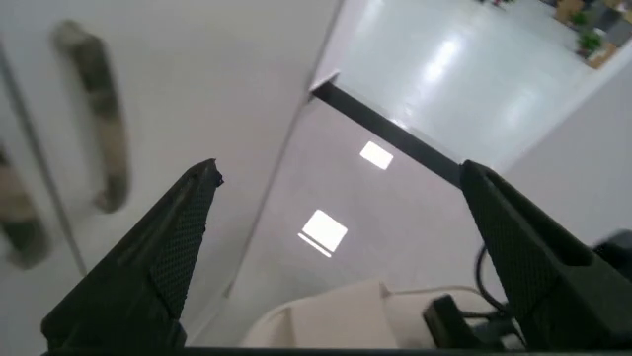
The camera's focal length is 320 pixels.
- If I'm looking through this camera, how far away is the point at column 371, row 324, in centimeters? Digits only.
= 23.5
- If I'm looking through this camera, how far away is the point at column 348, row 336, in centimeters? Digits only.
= 22.9
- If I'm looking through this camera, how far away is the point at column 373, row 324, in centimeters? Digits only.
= 23.5
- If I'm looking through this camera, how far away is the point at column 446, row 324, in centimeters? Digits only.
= 23.9
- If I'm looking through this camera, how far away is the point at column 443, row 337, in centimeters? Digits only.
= 23.3
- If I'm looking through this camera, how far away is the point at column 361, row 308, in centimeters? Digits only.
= 24.4
